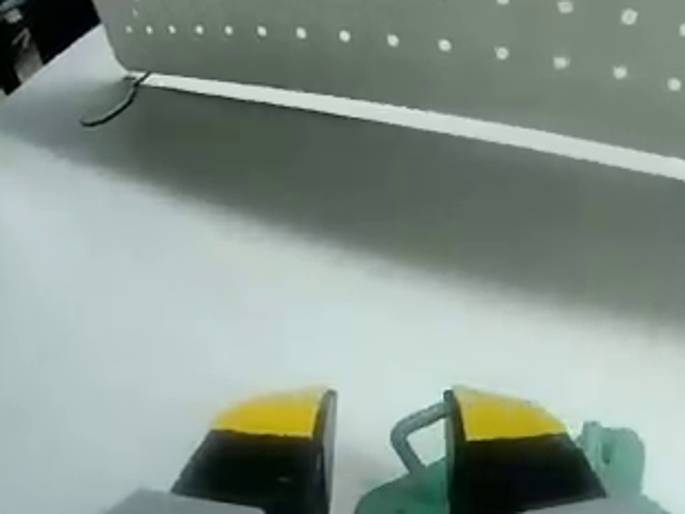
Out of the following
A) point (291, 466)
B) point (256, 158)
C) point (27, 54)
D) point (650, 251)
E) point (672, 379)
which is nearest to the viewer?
point (291, 466)

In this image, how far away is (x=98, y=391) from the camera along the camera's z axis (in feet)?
0.564

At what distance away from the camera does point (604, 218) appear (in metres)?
0.176

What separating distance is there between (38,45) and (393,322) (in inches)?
104.96

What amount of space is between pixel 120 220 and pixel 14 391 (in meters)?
0.109

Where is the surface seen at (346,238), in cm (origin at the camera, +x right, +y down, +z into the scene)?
(0.2, -0.8, 19.8)

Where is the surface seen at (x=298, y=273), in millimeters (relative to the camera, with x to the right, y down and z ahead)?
(-18, 7, 192)

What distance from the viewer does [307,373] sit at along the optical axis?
164 mm

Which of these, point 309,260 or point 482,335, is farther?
point 309,260

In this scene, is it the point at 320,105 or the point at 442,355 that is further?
the point at 320,105

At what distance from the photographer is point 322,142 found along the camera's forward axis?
240 millimetres

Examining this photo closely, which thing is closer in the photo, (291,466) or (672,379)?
(291,466)

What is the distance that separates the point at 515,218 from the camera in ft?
0.611

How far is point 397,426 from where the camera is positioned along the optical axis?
0.146m

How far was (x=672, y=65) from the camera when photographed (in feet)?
0.456

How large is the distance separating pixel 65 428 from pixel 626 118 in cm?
27.2

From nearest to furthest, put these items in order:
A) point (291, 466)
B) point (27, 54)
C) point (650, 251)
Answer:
point (291, 466), point (650, 251), point (27, 54)

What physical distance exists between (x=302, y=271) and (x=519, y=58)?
12.7cm

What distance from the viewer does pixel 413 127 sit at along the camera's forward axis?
0.234 metres

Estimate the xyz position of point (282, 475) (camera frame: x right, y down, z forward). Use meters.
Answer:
(-0.010, 0.036, 0.071)

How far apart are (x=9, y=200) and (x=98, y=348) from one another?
0.556 ft

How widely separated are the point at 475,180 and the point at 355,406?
11.3 cm

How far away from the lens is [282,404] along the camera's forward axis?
9.5 centimetres
